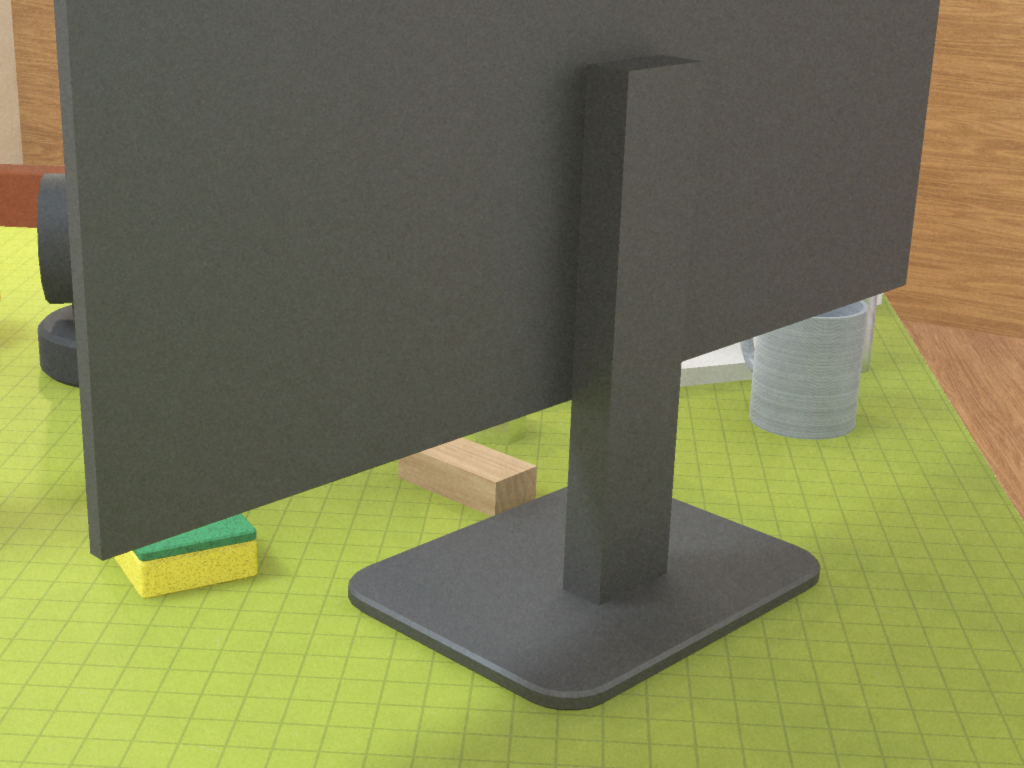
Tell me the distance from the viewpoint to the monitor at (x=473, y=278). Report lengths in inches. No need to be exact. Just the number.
28

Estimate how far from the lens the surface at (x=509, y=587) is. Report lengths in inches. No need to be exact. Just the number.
32

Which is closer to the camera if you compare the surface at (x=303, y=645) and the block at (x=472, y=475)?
surface at (x=303, y=645)

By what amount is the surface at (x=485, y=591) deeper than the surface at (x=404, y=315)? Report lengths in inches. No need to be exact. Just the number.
5

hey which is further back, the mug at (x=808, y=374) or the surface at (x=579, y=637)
mug at (x=808, y=374)

